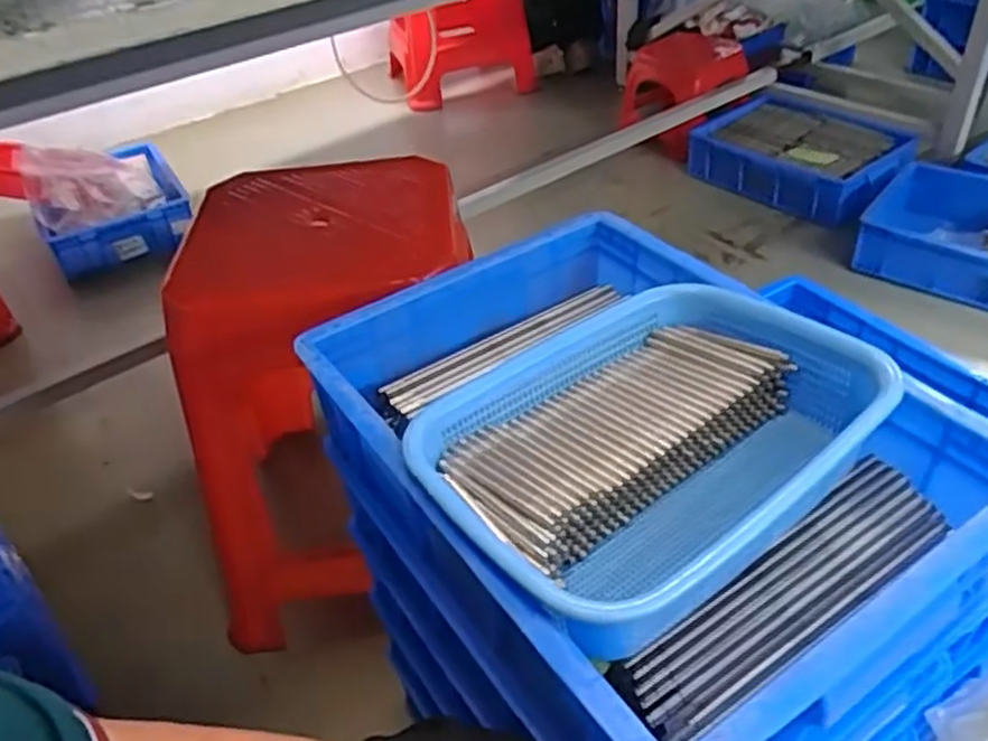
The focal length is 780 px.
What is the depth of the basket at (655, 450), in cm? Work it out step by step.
Endpoints: (570, 637), (886, 353)
Real size ≈ 27.7 cm
Apparent size = √((886 - 570)² + (637 - 353)²) = 425 px
Depth = focal length · real size / apparent size = 780 · 27.7 / 425 = 50.8 cm
